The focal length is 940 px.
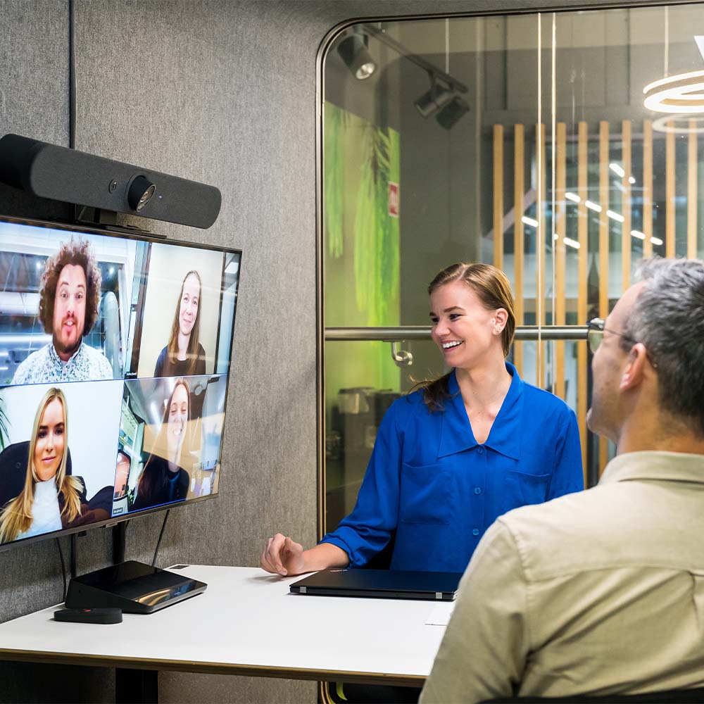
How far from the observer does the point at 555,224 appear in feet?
11.6

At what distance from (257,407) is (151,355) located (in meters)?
0.97

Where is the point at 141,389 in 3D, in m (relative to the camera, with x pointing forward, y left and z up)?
(2.19, 0.49, -0.09)

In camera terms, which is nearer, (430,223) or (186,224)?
(186,224)

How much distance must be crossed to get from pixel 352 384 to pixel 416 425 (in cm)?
114

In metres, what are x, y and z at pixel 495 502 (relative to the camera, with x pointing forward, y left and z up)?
(2.51, -0.38, -0.40)

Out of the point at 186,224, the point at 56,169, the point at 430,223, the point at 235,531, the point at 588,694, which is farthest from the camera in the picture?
the point at 430,223

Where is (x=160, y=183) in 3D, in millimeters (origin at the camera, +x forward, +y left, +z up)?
(2270, 463, 407)

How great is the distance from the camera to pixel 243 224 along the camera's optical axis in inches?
120

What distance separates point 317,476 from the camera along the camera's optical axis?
3.70 m

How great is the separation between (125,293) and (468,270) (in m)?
1.02

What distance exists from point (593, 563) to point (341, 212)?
283 cm

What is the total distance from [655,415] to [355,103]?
284 cm

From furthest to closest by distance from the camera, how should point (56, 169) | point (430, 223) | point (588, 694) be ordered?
1. point (430, 223)
2. point (56, 169)
3. point (588, 694)

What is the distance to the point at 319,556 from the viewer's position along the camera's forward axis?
7.77ft

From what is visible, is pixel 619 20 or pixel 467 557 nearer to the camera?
pixel 467 557

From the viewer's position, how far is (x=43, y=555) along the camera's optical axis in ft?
6.91

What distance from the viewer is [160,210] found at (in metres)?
2.29

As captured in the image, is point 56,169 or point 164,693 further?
point 164,693

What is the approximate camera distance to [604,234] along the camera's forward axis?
11.5 ft

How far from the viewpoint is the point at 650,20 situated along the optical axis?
136 inches

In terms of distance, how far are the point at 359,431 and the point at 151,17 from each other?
1.82 m

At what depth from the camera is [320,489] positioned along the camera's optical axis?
3.71 metres
